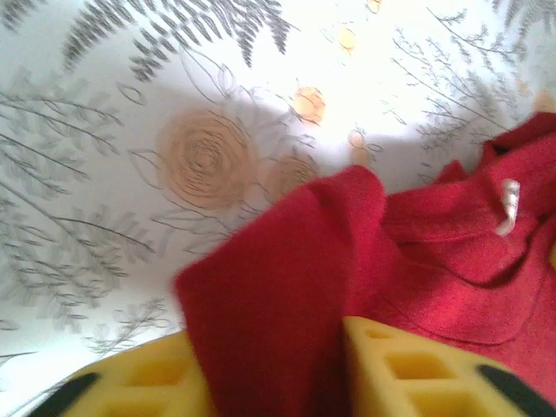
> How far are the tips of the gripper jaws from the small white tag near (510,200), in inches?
4.7 in
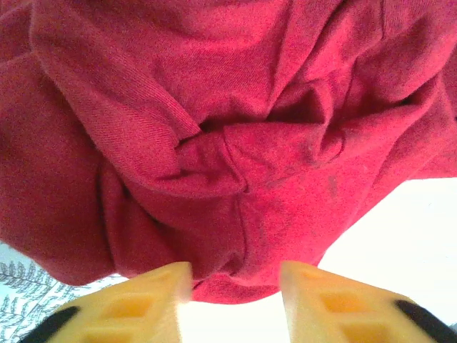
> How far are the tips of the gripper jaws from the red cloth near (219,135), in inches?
2.3 in
